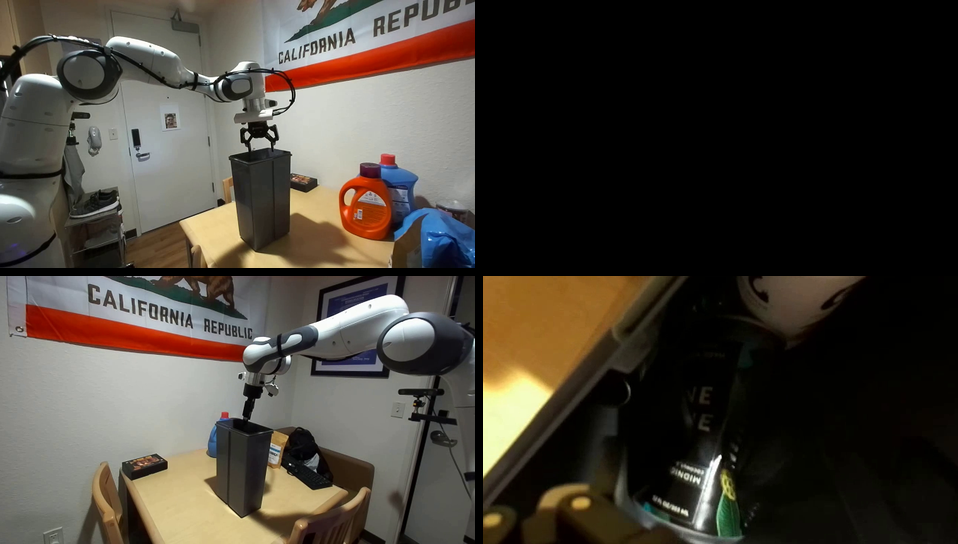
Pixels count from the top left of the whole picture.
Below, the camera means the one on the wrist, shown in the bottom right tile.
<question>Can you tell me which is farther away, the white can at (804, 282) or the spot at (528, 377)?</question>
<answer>The spot at (528, 377), it's more distant.</answer>
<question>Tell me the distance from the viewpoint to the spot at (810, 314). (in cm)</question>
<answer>Roughly 23.3 centimeters.</answer>
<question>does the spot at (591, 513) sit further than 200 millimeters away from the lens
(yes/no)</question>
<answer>no</answer>
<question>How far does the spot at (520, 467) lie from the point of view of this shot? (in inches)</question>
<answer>Approximately 7.2 inches.</answer>
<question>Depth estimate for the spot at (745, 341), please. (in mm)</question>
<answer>Looks like 255 millimeters.</answer>
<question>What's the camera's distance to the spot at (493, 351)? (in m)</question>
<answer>Around 0.530 meters.</answer>
